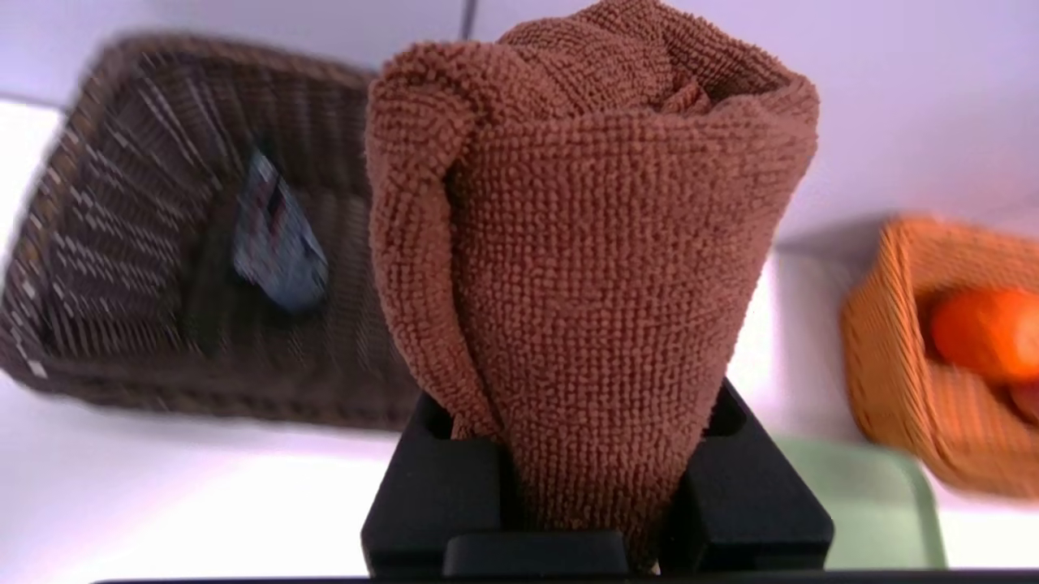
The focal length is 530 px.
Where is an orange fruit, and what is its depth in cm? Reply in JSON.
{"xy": [986, 319], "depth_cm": 41.1}
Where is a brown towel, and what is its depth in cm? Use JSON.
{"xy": [593, 144], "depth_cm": 5.7}
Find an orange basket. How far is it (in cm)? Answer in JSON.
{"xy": [932, 412], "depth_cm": 33.2}
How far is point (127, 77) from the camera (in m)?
0.28
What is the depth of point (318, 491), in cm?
32.2
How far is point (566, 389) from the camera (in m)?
0.07
